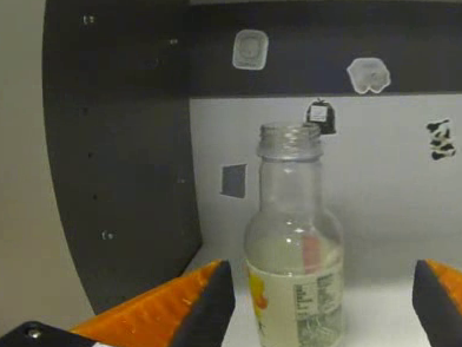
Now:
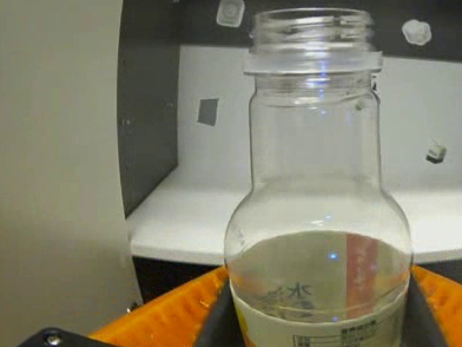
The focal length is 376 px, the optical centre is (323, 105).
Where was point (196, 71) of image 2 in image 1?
[213, 131]
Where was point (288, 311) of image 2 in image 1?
moved
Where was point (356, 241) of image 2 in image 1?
moved
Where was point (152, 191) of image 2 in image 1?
hidden
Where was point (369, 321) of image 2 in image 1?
moved
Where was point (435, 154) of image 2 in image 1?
out of view
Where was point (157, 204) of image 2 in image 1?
hidden
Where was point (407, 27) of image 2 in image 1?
out of view
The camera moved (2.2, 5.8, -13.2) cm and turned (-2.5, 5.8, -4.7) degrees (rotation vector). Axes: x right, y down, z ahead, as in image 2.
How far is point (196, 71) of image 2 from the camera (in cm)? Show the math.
Same point in image 1: (213, 131)
Lens distortion: too large to triangulate
Estimated depth ≈ 51.0 cm
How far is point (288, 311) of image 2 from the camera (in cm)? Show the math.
Same point in image 1: it moved, so can't triangulate
Estimated depth ≈ 9.1 cm
